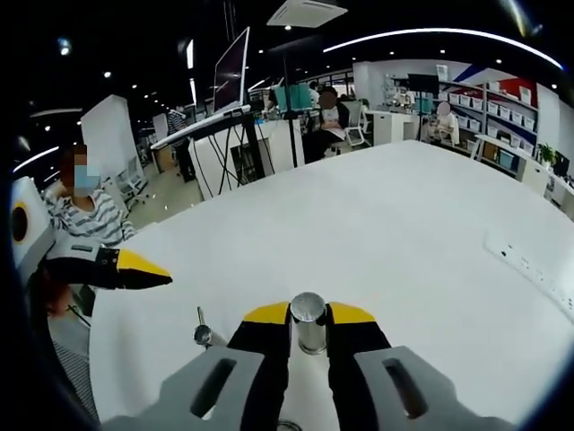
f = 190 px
the table at (305, 211) → the spot at pixel (189, 251) length: 19.1 cm
nearest to cam (the table at (305, 211)|the spot at pixel (386, 293)): the spot at pixel (386, 293)
farther one between the spot at pixel (189, 251) and the spot at pixel (169, 186): the spot at pixel (169, 186)
the spot at pixel (157, 116) z distance from camera: 360.7 cm
